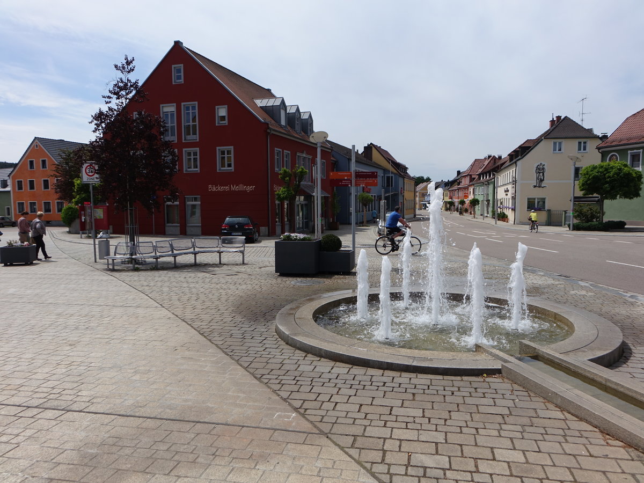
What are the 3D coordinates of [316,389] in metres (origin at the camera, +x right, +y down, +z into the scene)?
(-0.05, 1.44, 4.45)

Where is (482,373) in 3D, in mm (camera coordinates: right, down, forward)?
(1646, 1350, 4688)

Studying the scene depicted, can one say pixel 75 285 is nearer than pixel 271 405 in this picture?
No

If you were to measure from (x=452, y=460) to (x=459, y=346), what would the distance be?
2833mm

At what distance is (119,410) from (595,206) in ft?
134

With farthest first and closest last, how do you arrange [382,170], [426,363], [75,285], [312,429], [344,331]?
[382,170]
[75,285]
[344,331]
[426,363]
[312,429]

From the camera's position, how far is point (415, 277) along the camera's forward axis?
1182 centimetres

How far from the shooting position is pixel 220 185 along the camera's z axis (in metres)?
30.0

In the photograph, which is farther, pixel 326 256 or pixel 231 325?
pixel 326 256

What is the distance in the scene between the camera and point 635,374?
4770 mm

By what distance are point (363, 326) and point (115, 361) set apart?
3.41 metres

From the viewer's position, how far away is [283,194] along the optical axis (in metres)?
27.4

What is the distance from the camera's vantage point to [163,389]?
449 cm

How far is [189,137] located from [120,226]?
8318 millimetres

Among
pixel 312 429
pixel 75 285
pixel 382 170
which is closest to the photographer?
pixel 312 429

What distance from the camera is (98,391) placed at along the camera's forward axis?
4.47 metres

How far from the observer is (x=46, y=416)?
395 centimetres

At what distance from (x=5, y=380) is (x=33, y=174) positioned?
60.9 metres

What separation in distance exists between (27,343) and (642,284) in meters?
12.2

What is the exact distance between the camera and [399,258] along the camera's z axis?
15438mm

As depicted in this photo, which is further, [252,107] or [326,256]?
[252,107]

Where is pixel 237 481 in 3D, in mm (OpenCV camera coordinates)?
(-550, 1562, 2977)

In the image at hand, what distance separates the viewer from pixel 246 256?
17.5 metres
